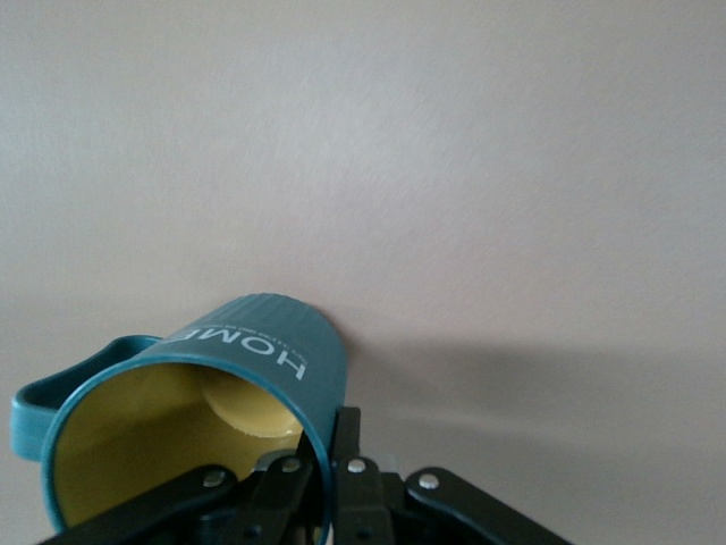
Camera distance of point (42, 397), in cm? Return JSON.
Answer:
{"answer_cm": 17.4}
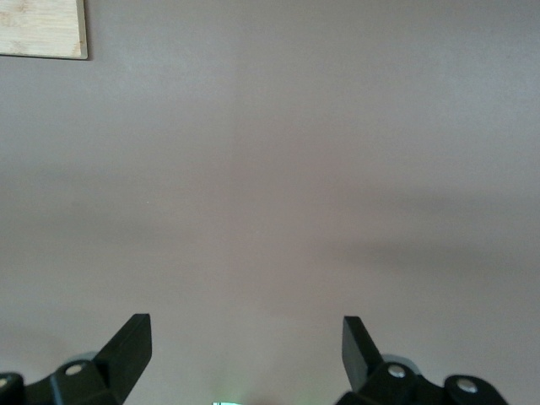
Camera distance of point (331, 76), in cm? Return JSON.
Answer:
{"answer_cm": 48.0}
